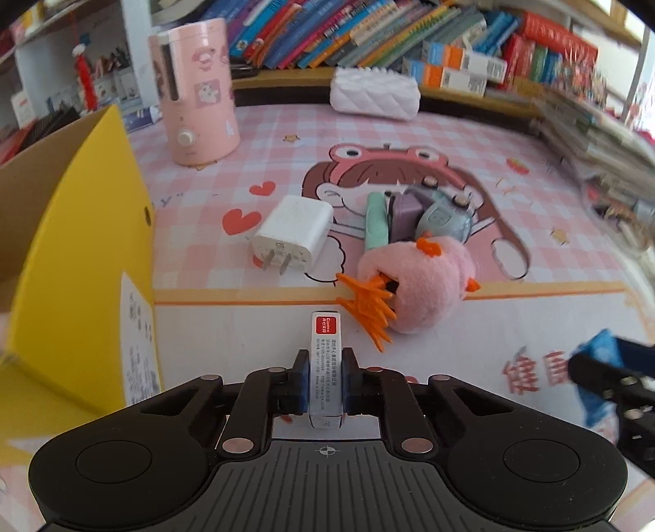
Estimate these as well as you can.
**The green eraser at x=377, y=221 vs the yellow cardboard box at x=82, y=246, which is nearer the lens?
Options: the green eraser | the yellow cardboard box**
the yellow cardboard box

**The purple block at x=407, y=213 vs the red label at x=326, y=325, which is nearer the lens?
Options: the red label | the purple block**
the red label

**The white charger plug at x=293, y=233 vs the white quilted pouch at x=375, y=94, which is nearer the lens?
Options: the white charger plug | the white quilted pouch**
the white charger plug

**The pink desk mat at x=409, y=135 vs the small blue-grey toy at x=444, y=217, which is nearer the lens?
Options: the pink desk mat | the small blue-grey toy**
the small blue-grey toy

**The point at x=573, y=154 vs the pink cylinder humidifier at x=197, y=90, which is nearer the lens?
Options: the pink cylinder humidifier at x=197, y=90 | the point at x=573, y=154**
the pink cylinder humidifier at x=197, y=90

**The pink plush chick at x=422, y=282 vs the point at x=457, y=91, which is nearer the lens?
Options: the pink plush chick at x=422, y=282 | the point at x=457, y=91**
the pink plush chick at x=422, y=282

